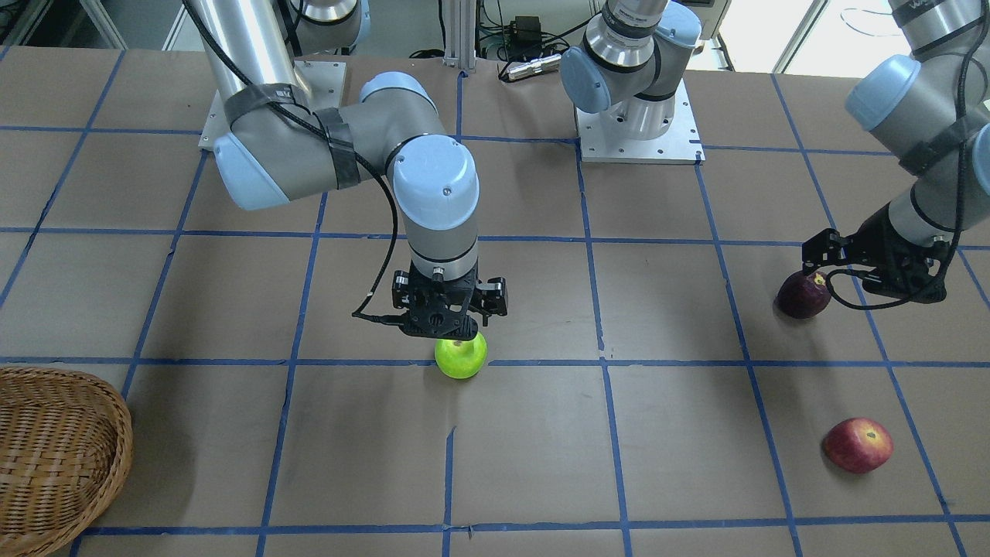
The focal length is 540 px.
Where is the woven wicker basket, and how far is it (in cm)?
(66, 438), 75.1 cm
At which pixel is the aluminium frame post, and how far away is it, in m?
(459, 15), 1.088 m
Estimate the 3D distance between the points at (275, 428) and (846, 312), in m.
0.954
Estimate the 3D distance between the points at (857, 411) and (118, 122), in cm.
143.0
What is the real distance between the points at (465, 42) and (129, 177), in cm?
70.5
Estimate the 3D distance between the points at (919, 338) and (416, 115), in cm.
91.4
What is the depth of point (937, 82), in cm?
55.7
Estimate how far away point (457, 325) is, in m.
0.587
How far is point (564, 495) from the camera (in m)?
0.764
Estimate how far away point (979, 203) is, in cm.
54.0
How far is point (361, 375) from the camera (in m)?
0.836
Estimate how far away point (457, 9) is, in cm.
107.9
